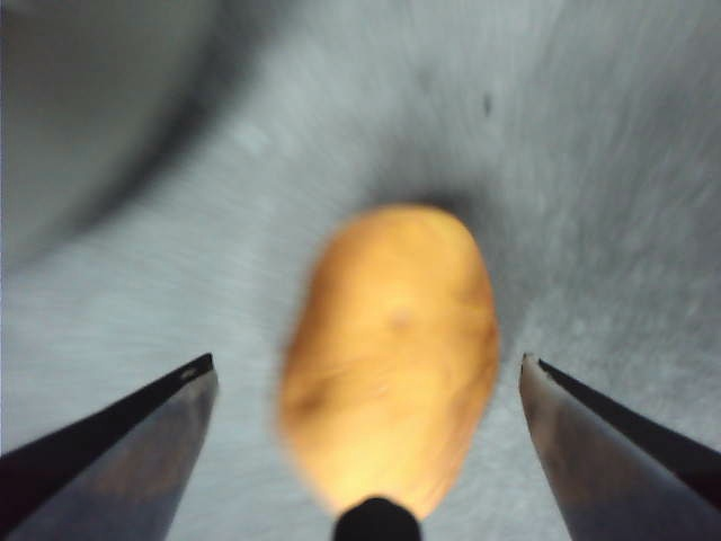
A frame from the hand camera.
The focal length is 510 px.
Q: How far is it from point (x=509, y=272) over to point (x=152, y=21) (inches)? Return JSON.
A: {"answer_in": 5.7}
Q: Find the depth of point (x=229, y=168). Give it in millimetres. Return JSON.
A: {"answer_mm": 198}
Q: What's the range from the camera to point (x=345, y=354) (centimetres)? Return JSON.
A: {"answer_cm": 14.1}
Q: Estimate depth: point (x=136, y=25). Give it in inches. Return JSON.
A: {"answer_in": 6.4}
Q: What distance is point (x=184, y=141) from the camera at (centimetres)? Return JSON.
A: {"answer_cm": 20.0}
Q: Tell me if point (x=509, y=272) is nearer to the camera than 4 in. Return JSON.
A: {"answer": false}
